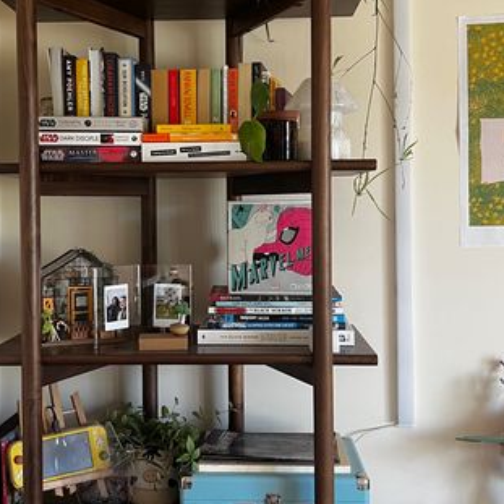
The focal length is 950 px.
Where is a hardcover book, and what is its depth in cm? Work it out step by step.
Location: (269, 248)
Edge pixels: (266, 203), (274, 292)
Apparent size = √((274 - 266)² + (292 - 203)²) = 89 px
Physical size ≈ 17.6 cm
Depth = focal length × physical size / apparent size = 950 × 17.6 / 89 = 187.9 cm
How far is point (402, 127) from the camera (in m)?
2.14
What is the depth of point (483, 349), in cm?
213.3
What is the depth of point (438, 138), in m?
2.14
